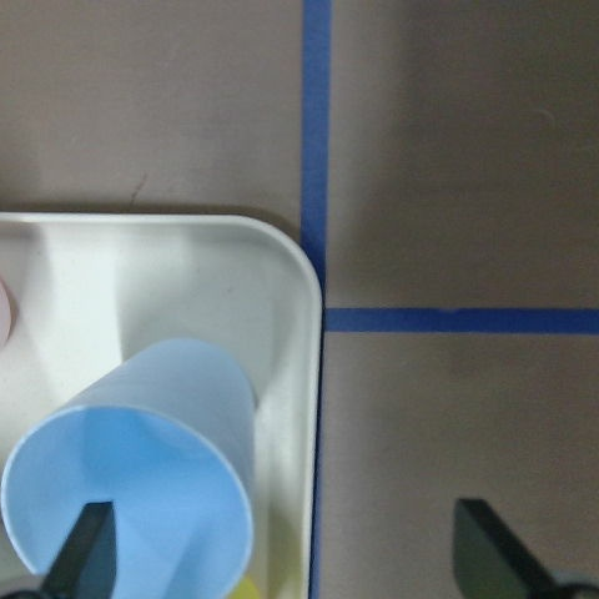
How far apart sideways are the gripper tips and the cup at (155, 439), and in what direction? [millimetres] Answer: Left by 49 mm
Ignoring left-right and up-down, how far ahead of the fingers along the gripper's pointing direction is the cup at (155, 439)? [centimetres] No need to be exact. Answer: 8 cm
